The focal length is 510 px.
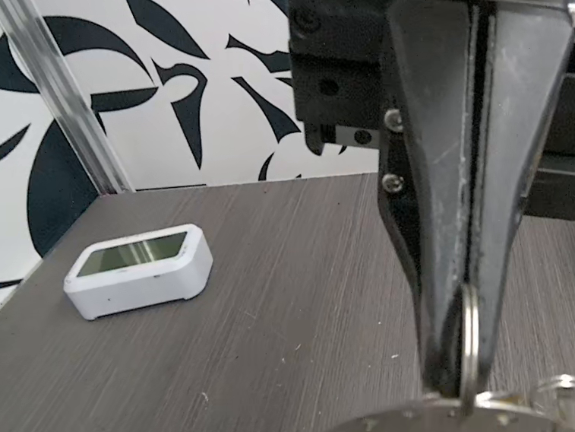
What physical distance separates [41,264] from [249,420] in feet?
1.398

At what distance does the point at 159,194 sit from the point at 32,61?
233mm

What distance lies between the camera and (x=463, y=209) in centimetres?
9.6

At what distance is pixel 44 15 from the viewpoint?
31.51 inches

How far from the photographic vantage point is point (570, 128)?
0.441 feet

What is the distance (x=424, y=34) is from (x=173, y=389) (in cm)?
47.5

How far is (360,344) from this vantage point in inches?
19.26

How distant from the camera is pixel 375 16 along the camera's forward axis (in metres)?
0.123

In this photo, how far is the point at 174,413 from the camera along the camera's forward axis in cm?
50.6

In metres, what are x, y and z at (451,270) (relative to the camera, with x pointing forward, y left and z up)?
(0.092, -0.031, -0.010)

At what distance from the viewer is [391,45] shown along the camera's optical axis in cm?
11.3

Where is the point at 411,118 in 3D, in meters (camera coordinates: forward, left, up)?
(0.104, -0.027, 0.019)

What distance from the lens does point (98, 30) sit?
0.788 meters

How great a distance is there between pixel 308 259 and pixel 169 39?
1.197ft

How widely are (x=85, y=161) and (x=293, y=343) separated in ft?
1.730

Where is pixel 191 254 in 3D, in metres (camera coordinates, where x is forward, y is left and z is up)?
(0.607, 0.095, -0.037)

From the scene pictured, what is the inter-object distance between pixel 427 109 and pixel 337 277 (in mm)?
473

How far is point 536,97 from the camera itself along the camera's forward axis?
0.102 meters
